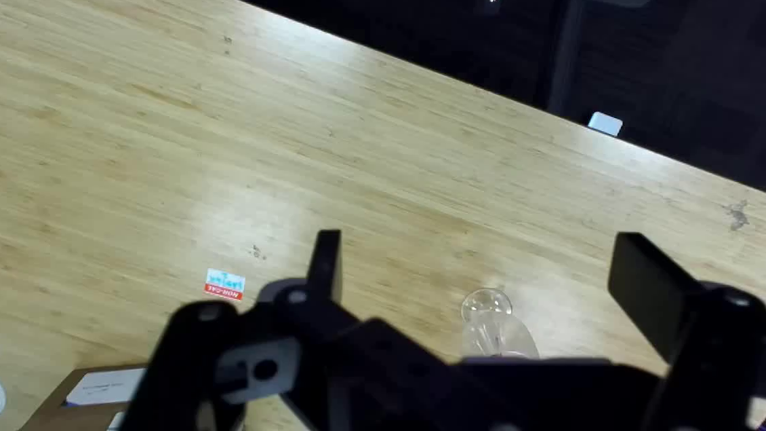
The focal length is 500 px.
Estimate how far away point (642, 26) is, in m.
1.245
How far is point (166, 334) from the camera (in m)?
0.101
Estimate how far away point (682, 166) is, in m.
0.584
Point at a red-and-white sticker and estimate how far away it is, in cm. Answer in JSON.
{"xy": [225, 284], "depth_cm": 66.6}
